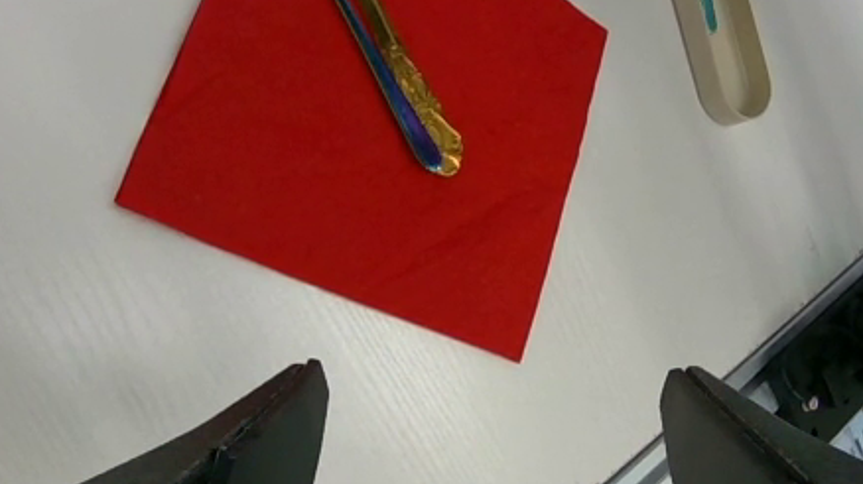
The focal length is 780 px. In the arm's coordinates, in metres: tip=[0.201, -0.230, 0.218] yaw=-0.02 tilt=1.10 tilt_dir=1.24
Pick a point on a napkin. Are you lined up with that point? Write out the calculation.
Napkin: pixel (274, 158)
Spot straight below the gripper: (241, 390)
Offset right in the picture ≈ 0.009 m
Offset up in the picture ≈ 0.099 m
Picture right, in the arm's axes = (cos(yaw), sin(yaw)) = (cos(-0.02), sin(-0.02)) = (1.000, -0.020)
Picture up, in the arm's axes = (-sin(yaw), cos(yaw)) = (0.020, 1.000)
Move = offset right · picture right + offset up · picture up = 0.009 · (1.000, -0.020) + 0.099 · (0.020, 1.000) = (0.011, 0.099) m
Target = tip + move = (0.201, -0.230) + (0.011, 0.099) = (0.212, -0.131) m
Distance to move = √(0.011² + 0.099²) = 0.100 m
Lined up (within 0.02 m)? 0.100 ≥ 0.02, so no
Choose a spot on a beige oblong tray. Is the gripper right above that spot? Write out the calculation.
Beige oblong tray: pixel (726, 58)
Spot straight below the gripper: (241, 390)
Offset right in the picture ≈ 0.285 m
Offset up in the picture ≈ 0.209 m
Picture right, in the arm's axes = (cos(yaw), sin(yaw)) = (cos(-0.02), sin(-0.02)) = (1.000, -0.020)
Picture up, in the arm's axes = (-sin(yaw), cos(yaw)) = (0.020, 1.000)
Move = offset right · picture right + offset up · picture up = 0.285 · (1.000, -0.020) + 0.209 · (0.020, 1.000) = (0.289, 0.203) m
Target = tip + move = (0.201, -0.230) + (0.289, 0.203) = (0.490, -0.027) m
Distance to move = √(0.289² + 0.203²) = 0.353 m
Lined up (within 0.02 m)? 0.353 ≥ 0.02, so no
